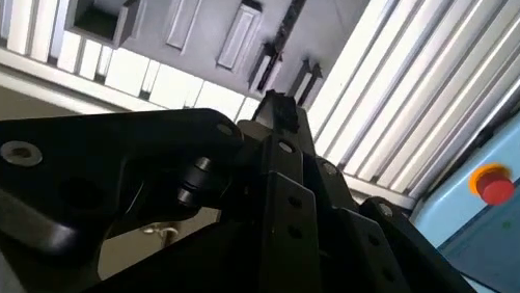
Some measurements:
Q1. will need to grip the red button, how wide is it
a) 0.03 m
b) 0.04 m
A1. a

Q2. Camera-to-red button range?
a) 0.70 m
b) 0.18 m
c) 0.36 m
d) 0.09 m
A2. c

